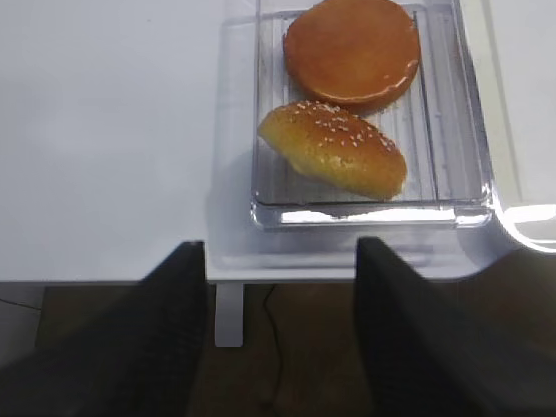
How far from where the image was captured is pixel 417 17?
374mm

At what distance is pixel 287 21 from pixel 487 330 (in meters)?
0.352

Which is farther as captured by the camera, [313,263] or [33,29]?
[33,29]

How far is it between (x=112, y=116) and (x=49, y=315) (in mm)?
879

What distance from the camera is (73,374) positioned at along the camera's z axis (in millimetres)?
64

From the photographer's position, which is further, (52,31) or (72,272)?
(52,31)

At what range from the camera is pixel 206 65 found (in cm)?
38.3

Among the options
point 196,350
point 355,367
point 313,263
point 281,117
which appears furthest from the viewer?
point 355,367

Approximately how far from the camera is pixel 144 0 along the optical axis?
1.347ft

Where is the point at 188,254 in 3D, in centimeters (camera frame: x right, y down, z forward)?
(-2.0, 1.0, 10.7)

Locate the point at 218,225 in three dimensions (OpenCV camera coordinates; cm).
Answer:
(-4.1, 1.2, 33.9)

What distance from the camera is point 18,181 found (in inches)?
14.37

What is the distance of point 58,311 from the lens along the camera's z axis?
1107 mm

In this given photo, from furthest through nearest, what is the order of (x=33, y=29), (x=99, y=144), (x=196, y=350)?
(x=33, y=29) → (x=99, y=144) → (x=196, y=350)

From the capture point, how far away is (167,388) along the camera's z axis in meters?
0.088

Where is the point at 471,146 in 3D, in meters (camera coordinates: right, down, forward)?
(0.126, -0.041, 0.320)

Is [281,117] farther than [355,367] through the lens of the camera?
No

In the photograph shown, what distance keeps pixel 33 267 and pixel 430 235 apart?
0.883 feet

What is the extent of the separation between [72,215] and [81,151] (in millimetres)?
51

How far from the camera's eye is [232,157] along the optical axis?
0.355 meters

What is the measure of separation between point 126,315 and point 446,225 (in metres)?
0.234

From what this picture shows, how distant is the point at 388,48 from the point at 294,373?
84.8cm

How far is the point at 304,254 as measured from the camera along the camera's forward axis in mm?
327
